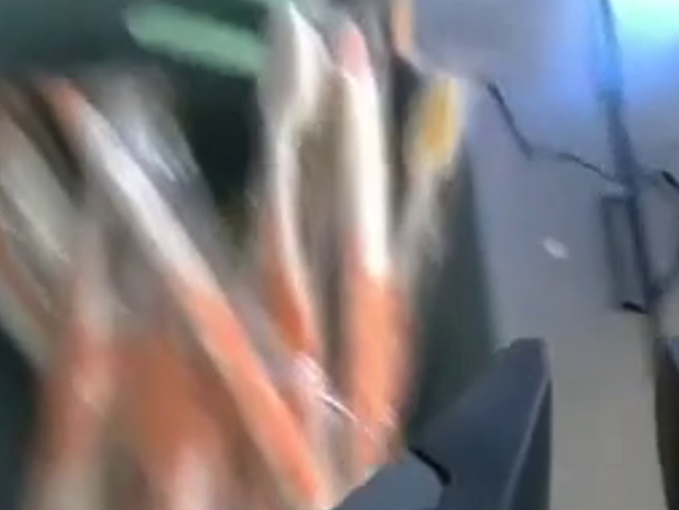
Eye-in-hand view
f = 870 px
Relative to the camera, the surface at (382, 237) sits at a depth of 23.6 centimetres.
The nearer to the camera, of the surface at (229, 55) and the surface at (602, 272), is the surface at (229, 55).
The camera sees the surface at (457, 116) at a depth of 25.3 centimetres.
The surface at (46, 122) sits 23.5 centimetres from the camera.
